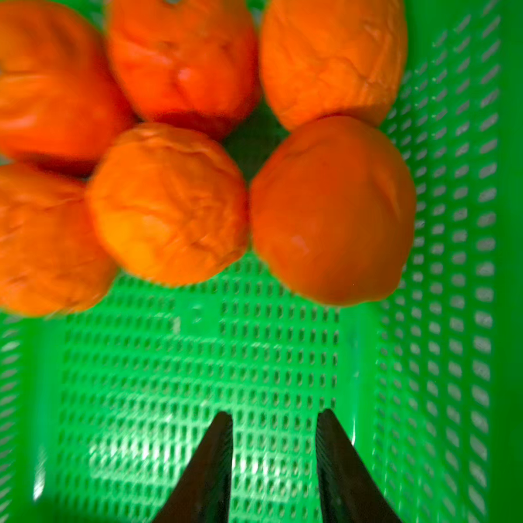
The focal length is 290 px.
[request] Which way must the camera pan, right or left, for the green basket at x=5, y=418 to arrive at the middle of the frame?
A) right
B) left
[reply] B)
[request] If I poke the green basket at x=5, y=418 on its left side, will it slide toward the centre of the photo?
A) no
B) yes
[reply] B)
